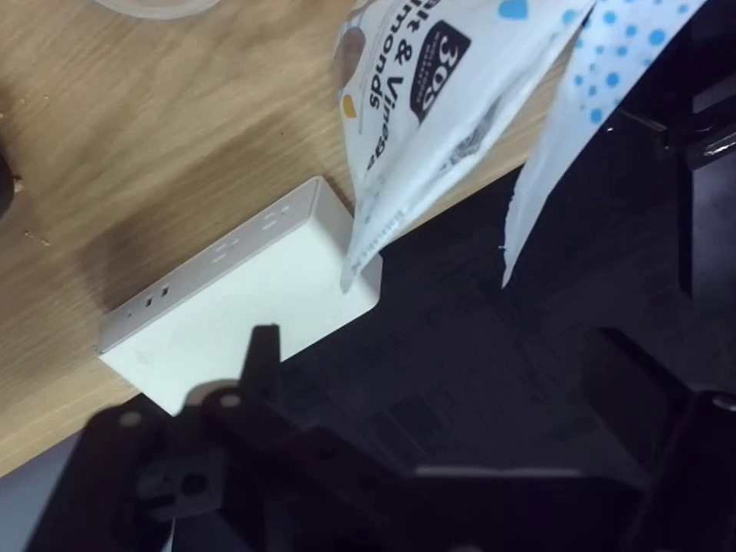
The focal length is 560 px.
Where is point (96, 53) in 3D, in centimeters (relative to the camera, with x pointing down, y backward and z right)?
(-12.1, -29.8, -14.7)

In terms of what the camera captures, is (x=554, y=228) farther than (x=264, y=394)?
Yes

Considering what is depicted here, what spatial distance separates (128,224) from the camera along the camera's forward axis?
356 mm

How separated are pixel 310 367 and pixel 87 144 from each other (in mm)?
1211

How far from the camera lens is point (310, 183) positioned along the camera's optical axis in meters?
0.350

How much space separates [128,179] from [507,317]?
4.216 feet

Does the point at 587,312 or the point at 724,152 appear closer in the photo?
the point at 724,152

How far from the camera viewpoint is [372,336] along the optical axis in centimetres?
146.5

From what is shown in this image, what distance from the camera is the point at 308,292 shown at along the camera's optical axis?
33.8cm

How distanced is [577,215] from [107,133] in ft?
4.022

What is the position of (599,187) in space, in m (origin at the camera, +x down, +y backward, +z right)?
(-0.203, -1.328, 0.529)

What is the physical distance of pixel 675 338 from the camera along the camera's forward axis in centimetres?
164.7

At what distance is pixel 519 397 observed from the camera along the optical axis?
66.43 inches

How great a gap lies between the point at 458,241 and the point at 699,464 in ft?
4.165

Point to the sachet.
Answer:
(431, 84)

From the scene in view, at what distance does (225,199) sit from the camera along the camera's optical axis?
1.172 ft

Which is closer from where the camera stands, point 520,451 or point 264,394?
point 264,394

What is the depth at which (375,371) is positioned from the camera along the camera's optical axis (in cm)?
153.6
